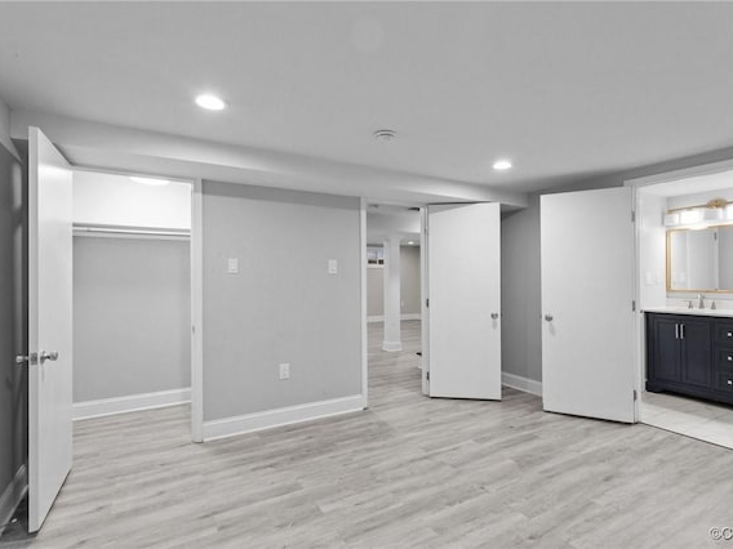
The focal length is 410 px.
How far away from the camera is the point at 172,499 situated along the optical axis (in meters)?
2.38

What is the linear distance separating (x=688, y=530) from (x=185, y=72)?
3294 millimetres

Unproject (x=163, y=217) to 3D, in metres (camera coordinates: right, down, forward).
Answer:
(-1.97, -0.56, 4.05)

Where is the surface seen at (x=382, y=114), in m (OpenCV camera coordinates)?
(0.10, -0.94, 2.41)

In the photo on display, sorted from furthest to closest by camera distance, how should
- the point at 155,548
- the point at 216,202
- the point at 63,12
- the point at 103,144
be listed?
1. the point at 216,202
2. the point at 103,144
3. the point at 155,548
4. the point at 63,12

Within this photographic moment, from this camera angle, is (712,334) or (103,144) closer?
(103,144)

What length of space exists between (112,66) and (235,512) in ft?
7.53

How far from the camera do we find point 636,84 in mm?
2015

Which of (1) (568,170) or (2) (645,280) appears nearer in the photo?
(1) (568,170)

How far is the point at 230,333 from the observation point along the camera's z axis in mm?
3405

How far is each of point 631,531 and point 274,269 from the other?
116 inches

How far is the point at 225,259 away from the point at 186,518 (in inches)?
73.2

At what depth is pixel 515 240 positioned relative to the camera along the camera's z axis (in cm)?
477

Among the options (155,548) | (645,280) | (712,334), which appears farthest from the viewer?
(645,280)

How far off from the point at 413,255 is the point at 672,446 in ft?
32.2

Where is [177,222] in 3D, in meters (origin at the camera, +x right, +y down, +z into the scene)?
(-1.86, -0.52, 4.11)

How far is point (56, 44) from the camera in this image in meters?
1.71

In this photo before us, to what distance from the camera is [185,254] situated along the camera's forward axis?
429cm

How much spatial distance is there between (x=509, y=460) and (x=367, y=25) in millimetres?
2729

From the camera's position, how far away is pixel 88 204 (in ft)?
12.3

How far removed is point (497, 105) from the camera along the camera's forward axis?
7.48 ft

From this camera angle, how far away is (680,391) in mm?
4268
